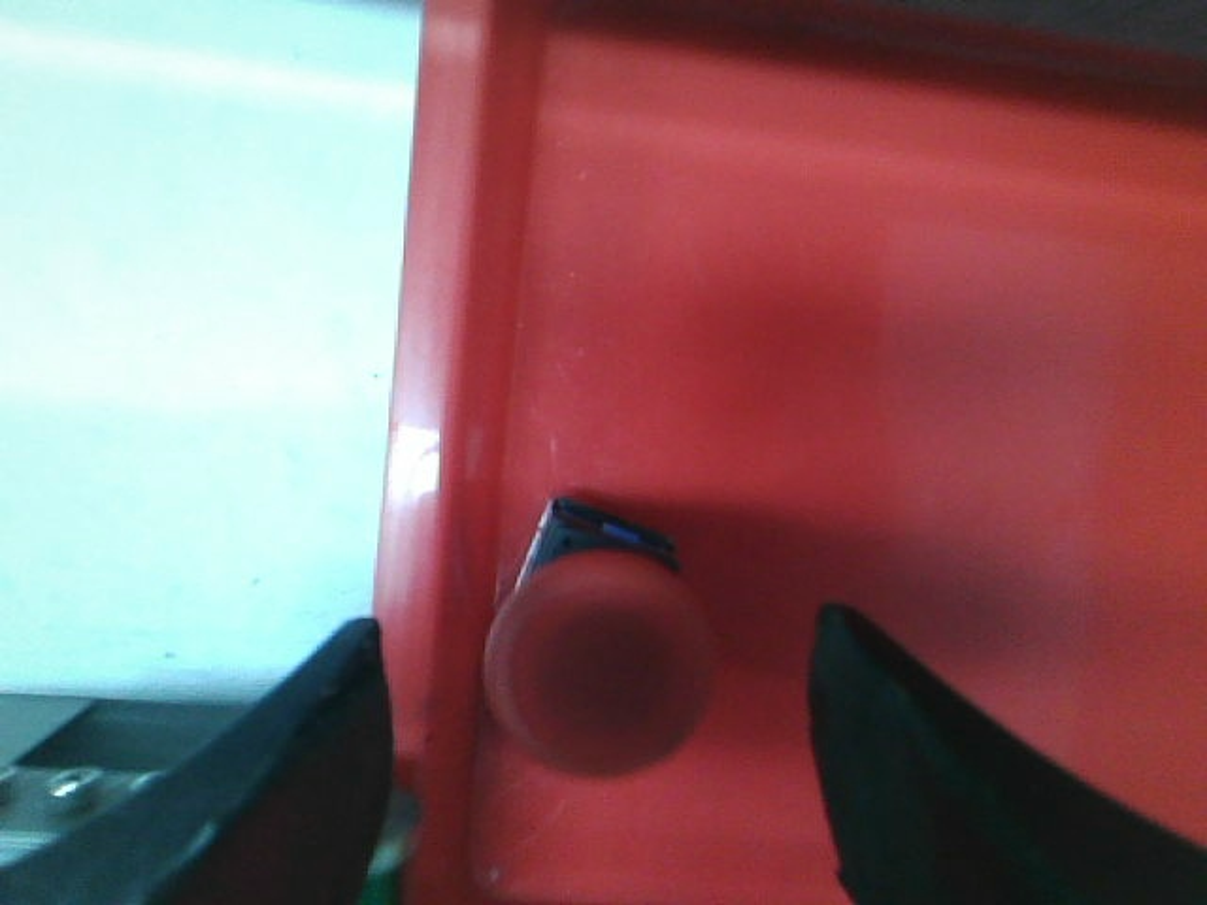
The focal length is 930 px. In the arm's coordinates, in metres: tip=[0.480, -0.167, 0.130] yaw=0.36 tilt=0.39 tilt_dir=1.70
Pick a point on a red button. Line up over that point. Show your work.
Red button: pixel (600, 675)
Spot straight below the gripper: (603, 641)
Gap right in the picture ≈ -0.001 m
Gap up in the picture ≈ -0.005 m
Picture right, in the arm's axes = (cos(yaw), sin(yaw)) = (cos(0.36), sin(0.36)) = (0.936, 0.352)
Picture up, in the arm's axes = (-sin(yaw), cos(yaw)) = (-0.352, 0.936)
Move = gap right × picture right + gap up × picture up = -0.001 × (0.936, 0.352) + (-0.005) × (-0.352, 0.936) = (0.001, -0.005) m
Goal = tip + move = (0.480, -0.167) + (0.001, -0.005) = (0.481, -0.172) m
Length of the move = √(0.001² + (-0.005)²) = 0.005 m
Lined up before moving (within 0.02 m)? 0.005 < 0.02, so yes
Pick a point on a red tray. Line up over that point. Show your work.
Red tray: pixel (906, 340)
Spot straight below the gripper: (603, 641)
Gap right in the picture ≈ 0.080 m
Gap up in the picture ≈ 0.054 m
Picture right, in the arm's axes = (cos(yaw), sin(yaw)) = (cos(0.36), sin(0.36)) = (0.936, 0.352)
Picture up, in the arm's axes = (-sin(yaw), cos(yaw)) = (-0.352, 0.936)
Move = gap right × picture right + gap up × picture up = 0.080 × (0.936, 0.352) + 0.054 × (-0.352, 0.936) = (0.056, 0.079) m
Goal = tip + move = (0.480, -0.167) + (0.056, 0.079) = (0.536, -0.088) m
Length of the move = √(0.056² + 0.079²) = 0.097 m
Lined up before moving (within 0.02 m)? 0.097 ≥ 0.02, so no
